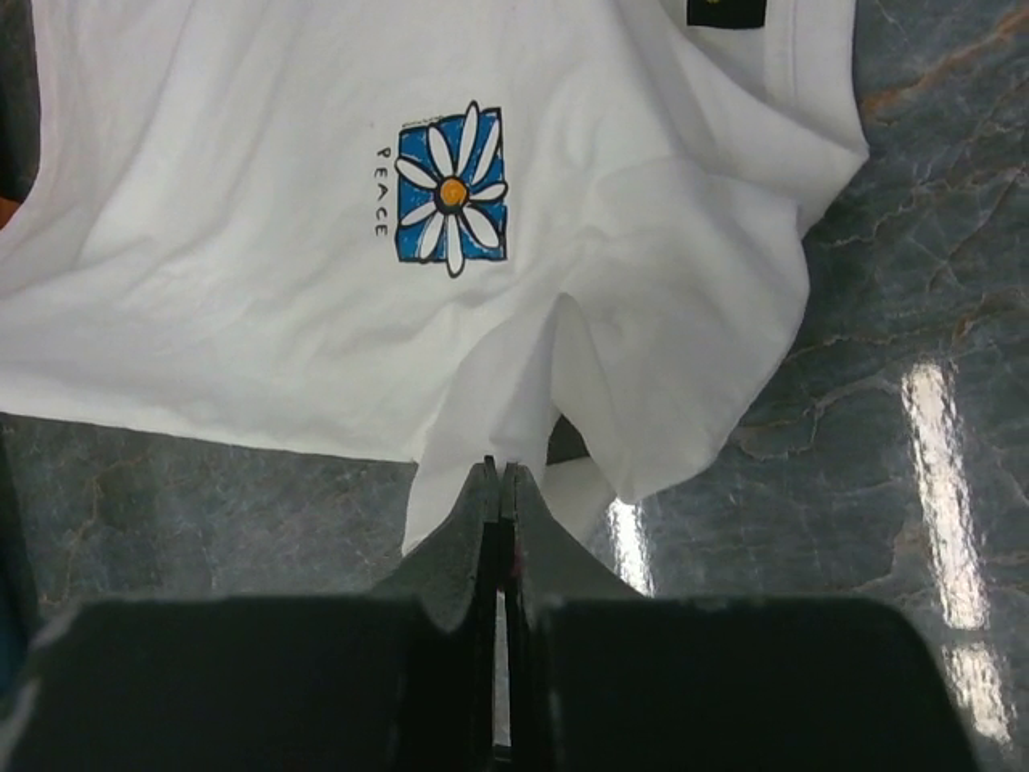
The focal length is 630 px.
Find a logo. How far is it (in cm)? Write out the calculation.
Position in the image: (452, 192)
Opposite edges: (451, 116), (451, 275)
Apparent size = 275 − 116 = 159 px
Real size ≈ 8.0 cm
Depth = focal length × real size / apparent size = 630 × 8.0 / 159 = 31.7 cm
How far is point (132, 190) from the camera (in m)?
0.460
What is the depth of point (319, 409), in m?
0.382
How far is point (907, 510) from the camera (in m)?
0.237
